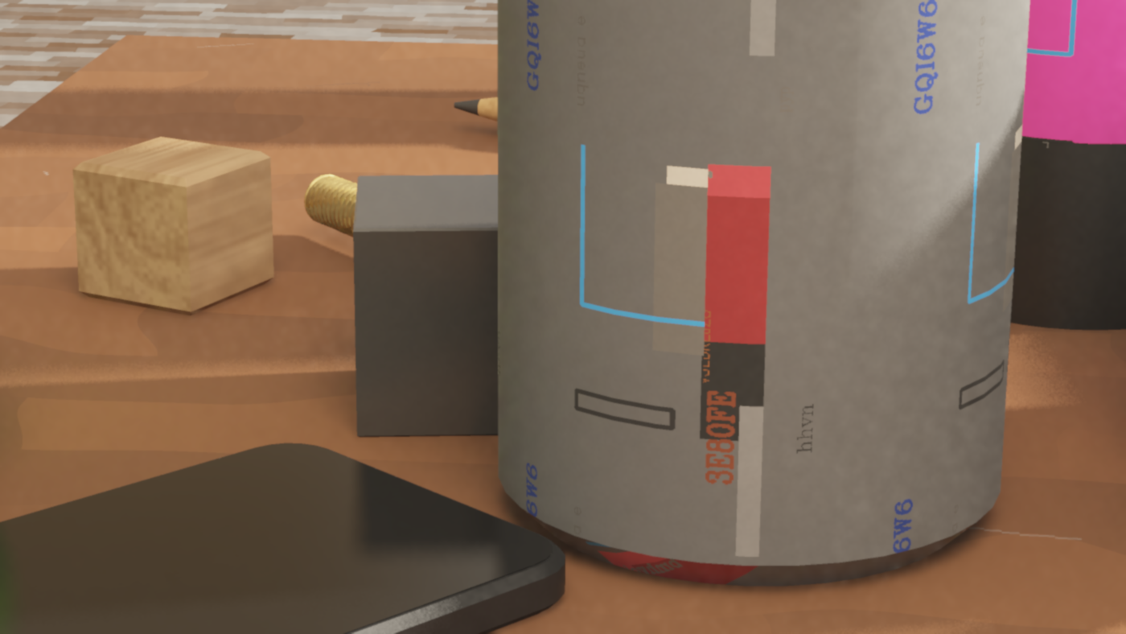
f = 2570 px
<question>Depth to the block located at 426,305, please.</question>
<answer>0.465 m.</answer>
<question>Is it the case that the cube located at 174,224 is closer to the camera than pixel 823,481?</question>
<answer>No.</answer>
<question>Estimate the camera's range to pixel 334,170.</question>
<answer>0.665 m.</answer>
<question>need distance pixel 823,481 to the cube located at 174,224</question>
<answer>0.191 m.</answer>
